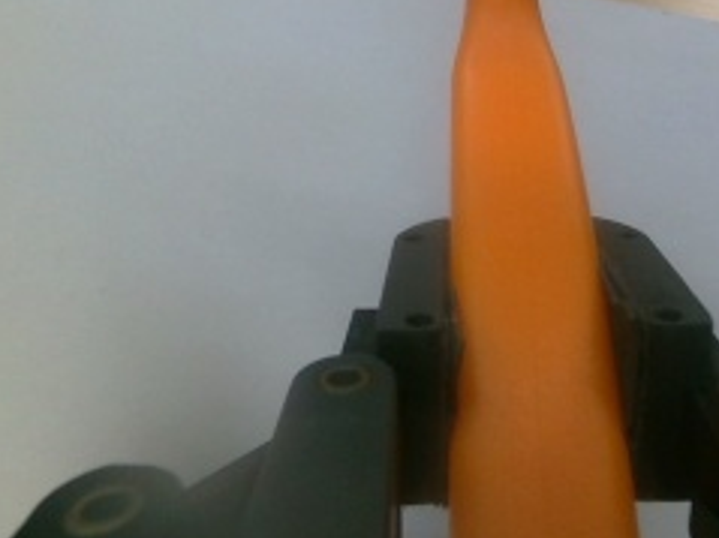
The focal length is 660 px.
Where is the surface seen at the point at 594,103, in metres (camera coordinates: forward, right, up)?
(0.259, 0.098, 0.069)

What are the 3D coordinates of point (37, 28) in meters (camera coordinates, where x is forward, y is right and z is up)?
(0.323, -0.148, 0.113)

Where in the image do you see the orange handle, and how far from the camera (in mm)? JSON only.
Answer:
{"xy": [533, 326], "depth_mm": 85}

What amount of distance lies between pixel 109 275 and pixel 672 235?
181 mm

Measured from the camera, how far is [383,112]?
0.262 m

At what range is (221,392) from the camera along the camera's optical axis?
18.2 centimetres

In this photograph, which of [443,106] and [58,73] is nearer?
[443,106]

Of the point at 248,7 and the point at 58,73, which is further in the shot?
the point at 248,7

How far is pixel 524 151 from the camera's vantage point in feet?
0.374

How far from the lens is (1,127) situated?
270mm

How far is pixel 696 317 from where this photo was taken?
0.238 feet

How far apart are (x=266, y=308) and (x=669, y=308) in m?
0.140

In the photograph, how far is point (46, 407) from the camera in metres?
0.183

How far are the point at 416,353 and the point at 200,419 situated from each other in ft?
0.370

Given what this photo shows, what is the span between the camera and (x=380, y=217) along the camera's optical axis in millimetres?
222

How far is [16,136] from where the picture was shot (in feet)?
0.869

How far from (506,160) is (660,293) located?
4.2cm

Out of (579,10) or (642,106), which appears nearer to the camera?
(642,106)
